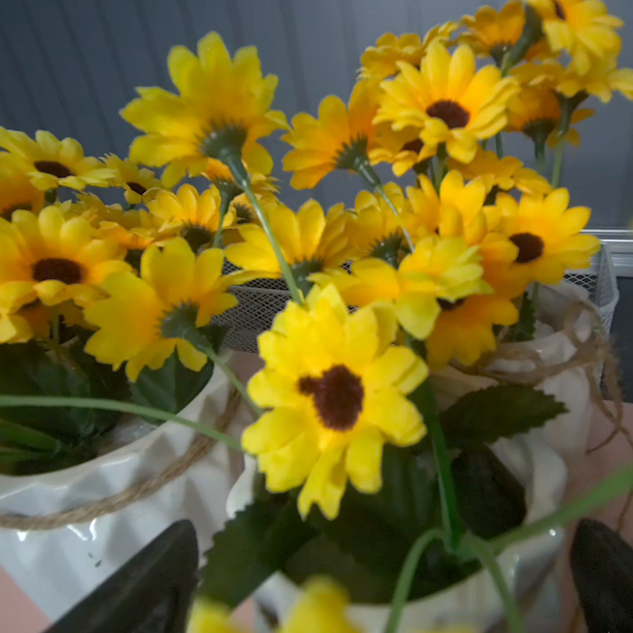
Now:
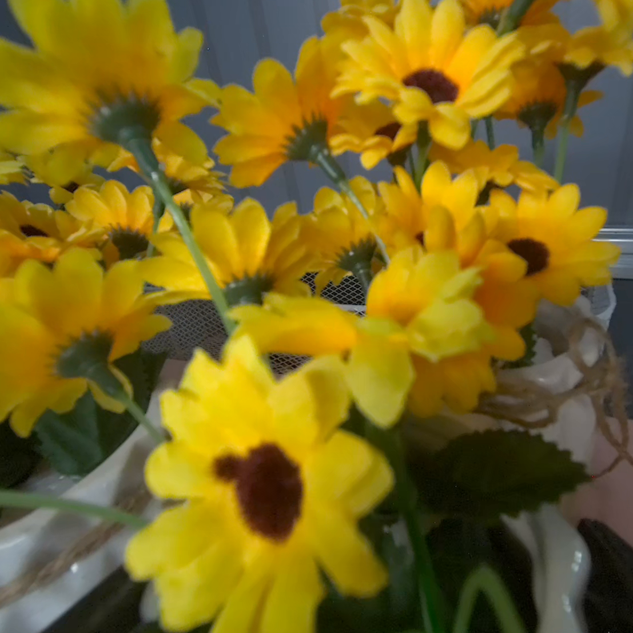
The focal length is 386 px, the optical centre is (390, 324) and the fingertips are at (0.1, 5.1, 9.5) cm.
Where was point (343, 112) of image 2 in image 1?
[380, 131]
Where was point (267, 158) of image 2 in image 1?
[320, 167]
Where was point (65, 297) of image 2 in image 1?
[170, 274]
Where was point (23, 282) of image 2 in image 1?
[146, 259]
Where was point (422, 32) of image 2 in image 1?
[442, 73]
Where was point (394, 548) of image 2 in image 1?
[418, 470]
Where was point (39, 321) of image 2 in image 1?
[154, 290]
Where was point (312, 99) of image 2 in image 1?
[358, 124]
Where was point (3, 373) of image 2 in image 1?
[125, 330]
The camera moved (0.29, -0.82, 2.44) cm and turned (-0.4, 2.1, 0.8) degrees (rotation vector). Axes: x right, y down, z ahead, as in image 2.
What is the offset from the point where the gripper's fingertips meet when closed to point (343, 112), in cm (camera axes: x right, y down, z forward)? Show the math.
In image 1: (380, 131)
Lens distortion: small
Without the rotation = (380, 131) rotated by (0.4, -2.1, -0.8) degrees = (363, 128)
Shift in x = 363 − 343 = 20 px
Pixels from centre = 363 − 390 = -27 px
Depth = (focal length × move right − pixels from centre × move ahead) / shift = (386 × 0.29 − (-27) × 2.44) / 20 = (111.94 − (-65.88)) / 20 = 177.82 / 20 = 8.9 cm
Right of the camera ≈ -1.1 cm
Down from the camera ≈ -4.6 cm
From the fingertips = (right, down, depth) − fingertips = (-1.1, -4.6, 8.9) − (0.1, 5.1, 9.5) = (-1.2, -9.7, -0.6) cm
Would the fingertips close on that exact spot? no
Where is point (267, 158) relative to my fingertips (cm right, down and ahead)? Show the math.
In image 1: (320, 167)
Lens distortion: small
Without the rotation = (320, 167) rotated by (0.4, -2.1, -0.8) degrees = (303, 164)
Shift in x = 303 − 267 = 36 px
Pixels from centre = 303 − 390 = -87 px
Depth = (focal length × move right − pixels from centre × move ahead) / shift = (386 × 0.29 − (-87) × 2.44) / 36 = (111.94 − (-212.28)) / 36 = 324.22 / 36 = 9.0 cm
Right of the camera ≈ -2.9 cm
Down from the camera ≈ -3.6 cm
From the fingertips = (right, down, depth) − fingertips = (-2.9, -3.6, 9.0) − (0.1, 5.1, 9.5) = (-3.0, -8.7, -0.5) cm
Would the fingertips close on that exact spot? no
